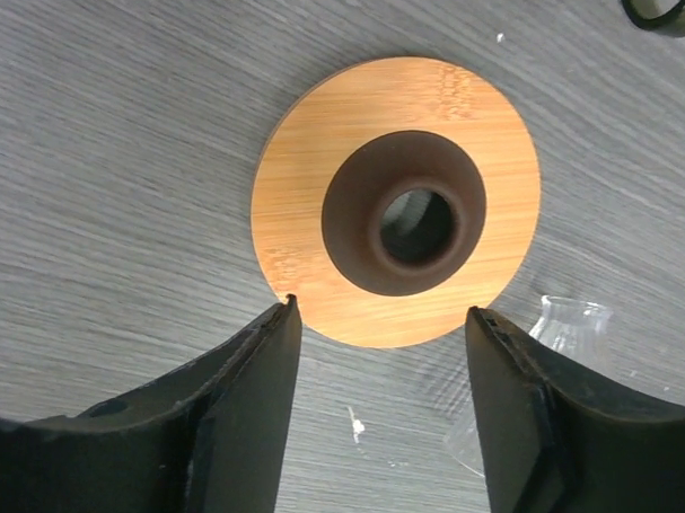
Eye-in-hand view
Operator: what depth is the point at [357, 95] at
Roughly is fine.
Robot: 17 cm
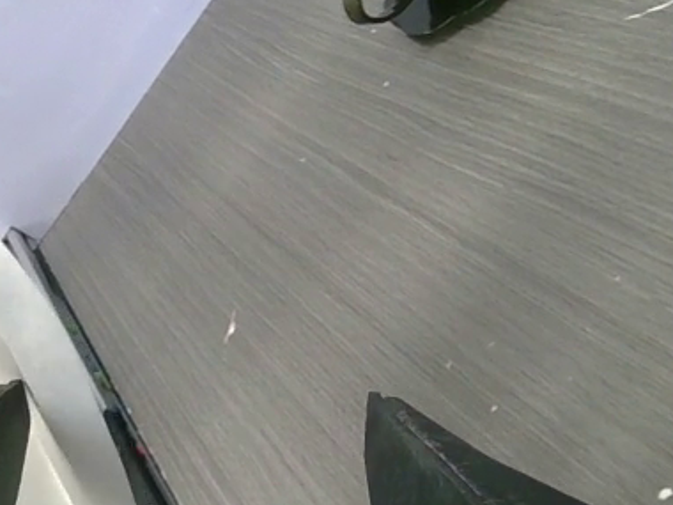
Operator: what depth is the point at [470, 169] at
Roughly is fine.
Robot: 44 cm
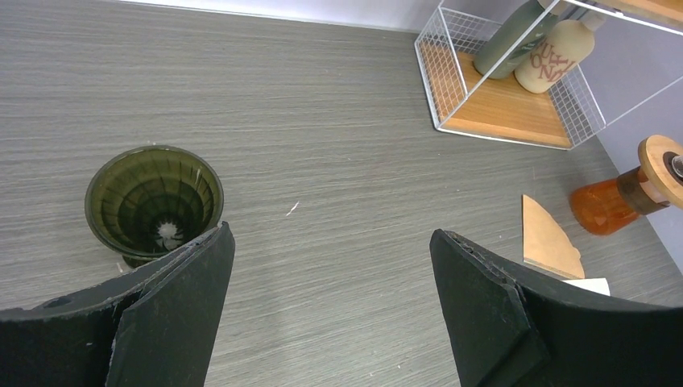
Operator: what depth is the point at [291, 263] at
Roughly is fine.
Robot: 39 cm
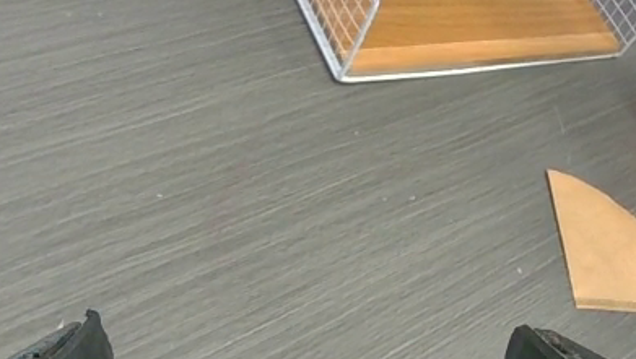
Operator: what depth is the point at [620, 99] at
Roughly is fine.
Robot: 64 cm
